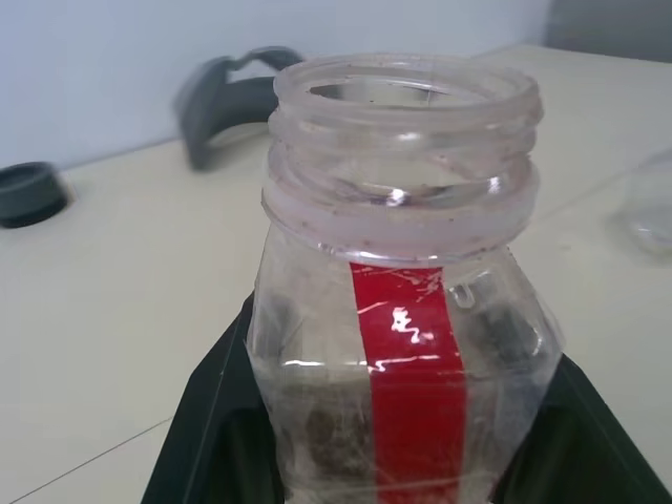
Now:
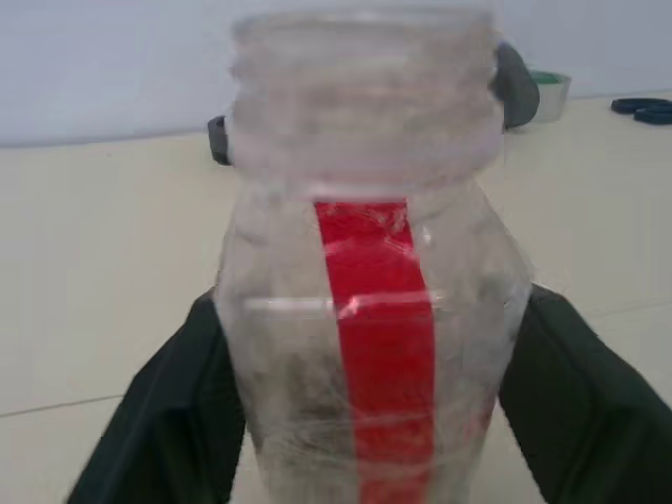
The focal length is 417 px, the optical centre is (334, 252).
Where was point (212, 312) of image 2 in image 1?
on the gripper
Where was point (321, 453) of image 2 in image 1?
moved
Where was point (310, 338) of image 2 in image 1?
moved
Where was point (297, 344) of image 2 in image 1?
moved
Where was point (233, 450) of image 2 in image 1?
on the gripper
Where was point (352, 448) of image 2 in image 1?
moved
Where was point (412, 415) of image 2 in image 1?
on the gripper
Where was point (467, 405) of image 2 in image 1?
on the gripper
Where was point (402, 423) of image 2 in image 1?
on the gripper
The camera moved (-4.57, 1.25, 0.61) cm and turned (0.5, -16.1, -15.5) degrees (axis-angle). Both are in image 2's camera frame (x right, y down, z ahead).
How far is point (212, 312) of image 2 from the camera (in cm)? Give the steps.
In image 1: it moves with the camera, so can't triangulate
Estimated depth ≈ 7.5 cm
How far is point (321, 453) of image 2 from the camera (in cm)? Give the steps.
In image 1: it moved, so can't triangulate
Estimated depth ≈ 7.3 cm
